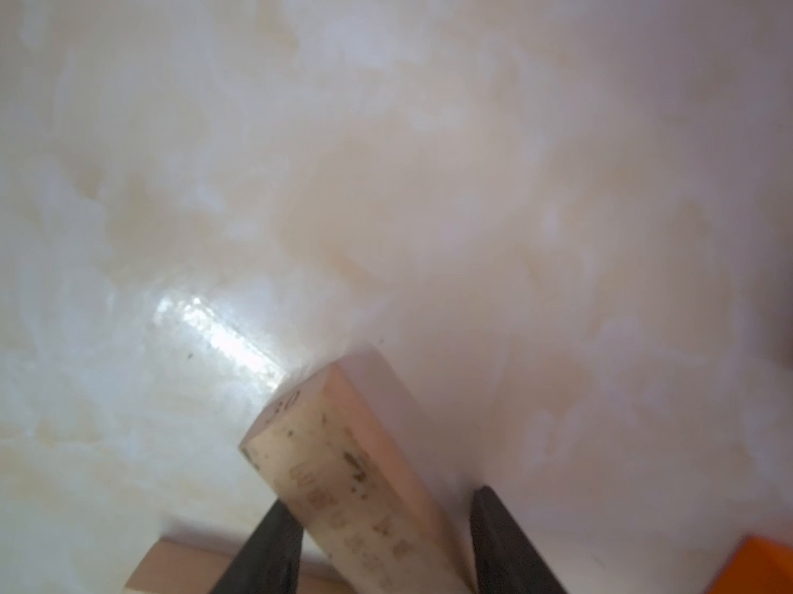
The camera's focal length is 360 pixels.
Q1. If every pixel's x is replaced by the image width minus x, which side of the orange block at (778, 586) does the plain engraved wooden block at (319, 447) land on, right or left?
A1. Right

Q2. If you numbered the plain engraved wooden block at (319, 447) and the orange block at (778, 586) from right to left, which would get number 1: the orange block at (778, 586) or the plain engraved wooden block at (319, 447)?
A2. The orange block

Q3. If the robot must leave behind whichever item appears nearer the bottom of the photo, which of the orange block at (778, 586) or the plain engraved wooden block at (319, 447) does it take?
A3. The plain engraved wooden block

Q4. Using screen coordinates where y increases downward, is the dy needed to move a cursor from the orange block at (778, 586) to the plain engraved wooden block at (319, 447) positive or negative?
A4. Negative

